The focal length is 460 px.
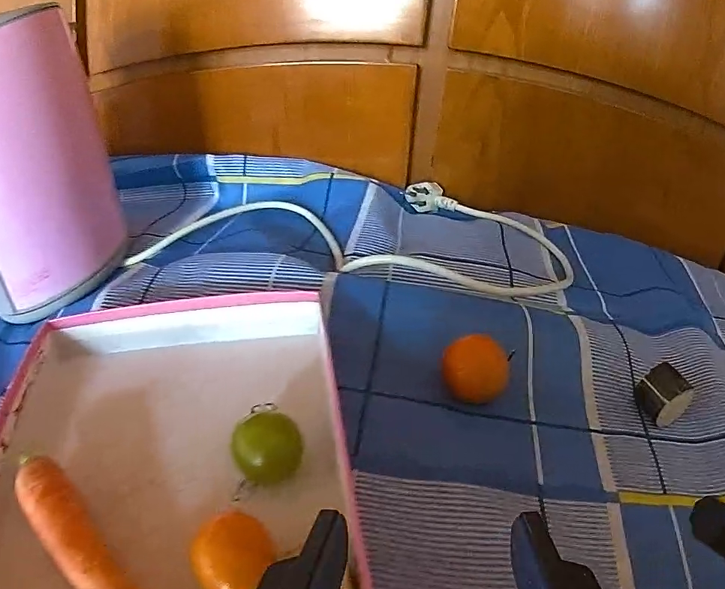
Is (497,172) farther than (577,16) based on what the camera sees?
Yes

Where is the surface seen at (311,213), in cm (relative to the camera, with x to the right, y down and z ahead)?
(-4.7, -7.5, 41.6)

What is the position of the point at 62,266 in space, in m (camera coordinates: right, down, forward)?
(-0.229, -0.035, 0.301)

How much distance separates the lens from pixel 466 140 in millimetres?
429

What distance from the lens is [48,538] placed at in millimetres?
140

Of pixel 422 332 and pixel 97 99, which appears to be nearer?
pixel 422 332

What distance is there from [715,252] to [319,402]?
49.0 centimetres

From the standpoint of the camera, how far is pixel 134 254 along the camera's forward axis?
36.5cm

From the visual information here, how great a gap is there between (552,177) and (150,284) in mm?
376

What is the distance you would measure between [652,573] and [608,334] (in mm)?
175

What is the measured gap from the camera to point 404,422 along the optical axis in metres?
0.234

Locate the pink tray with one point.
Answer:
(341, 474)

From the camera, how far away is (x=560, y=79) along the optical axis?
379 mm

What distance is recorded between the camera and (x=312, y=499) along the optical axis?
18.9cm

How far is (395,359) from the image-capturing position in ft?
0.891

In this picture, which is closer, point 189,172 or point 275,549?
point 275,549

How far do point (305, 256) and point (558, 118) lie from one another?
0.891 ft

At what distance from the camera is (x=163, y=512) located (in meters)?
0.179
